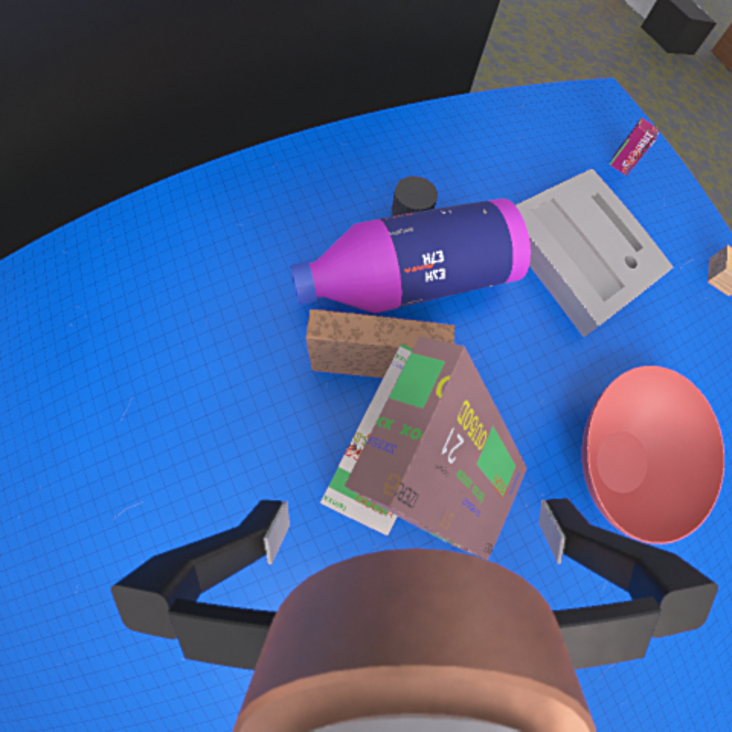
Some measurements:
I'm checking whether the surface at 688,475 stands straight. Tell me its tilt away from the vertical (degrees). 37
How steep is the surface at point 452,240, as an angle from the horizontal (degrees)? 15
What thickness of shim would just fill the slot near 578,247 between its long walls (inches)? 1.2
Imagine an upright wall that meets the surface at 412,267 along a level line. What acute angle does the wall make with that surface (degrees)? 52
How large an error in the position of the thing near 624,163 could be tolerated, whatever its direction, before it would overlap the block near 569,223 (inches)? 2.3
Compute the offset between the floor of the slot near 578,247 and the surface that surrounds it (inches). 0.2
